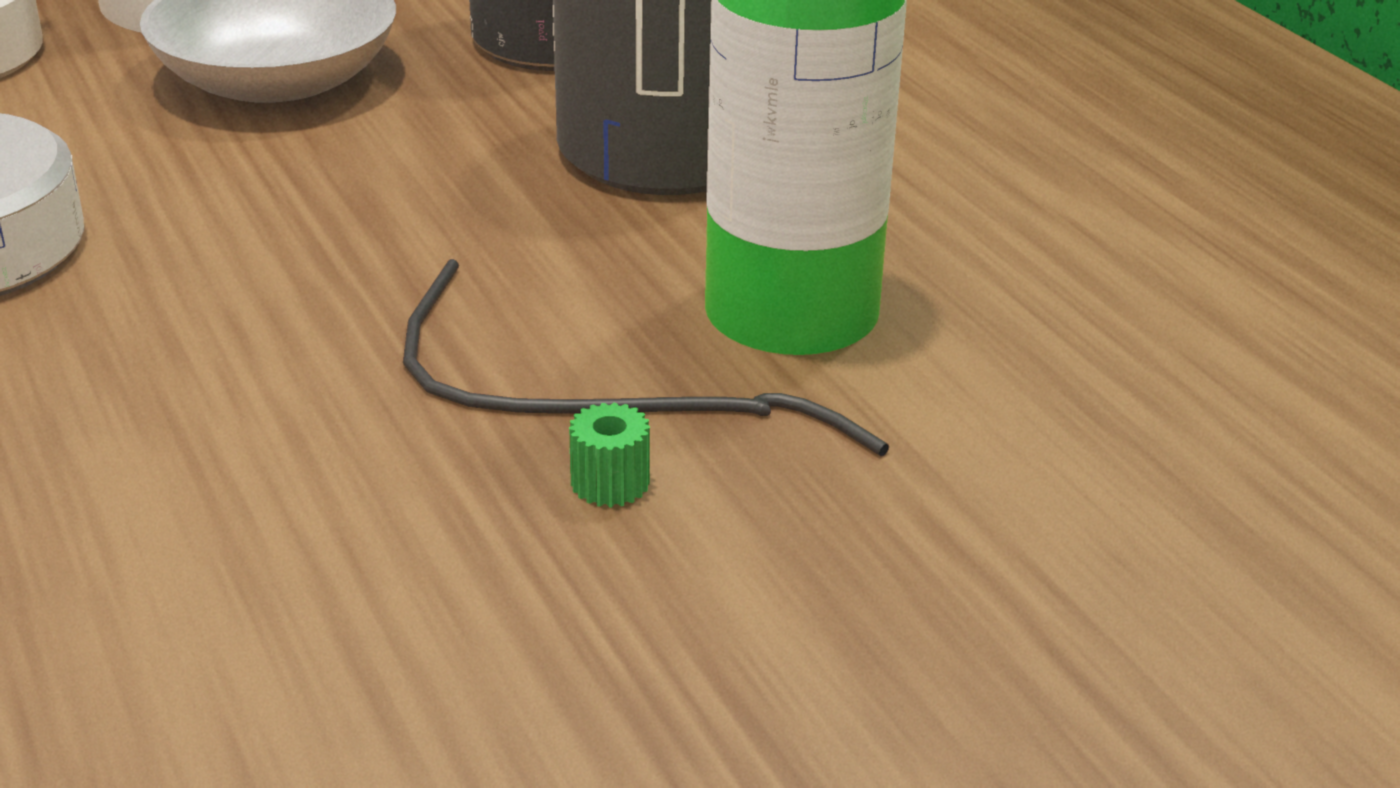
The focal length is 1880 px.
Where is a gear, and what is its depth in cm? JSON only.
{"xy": [609, 454], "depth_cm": 54.0}
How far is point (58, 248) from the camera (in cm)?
64.9
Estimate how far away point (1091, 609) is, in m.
0.518
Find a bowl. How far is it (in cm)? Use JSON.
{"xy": [267, 42], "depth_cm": 80.5}
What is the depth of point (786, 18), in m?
0.554
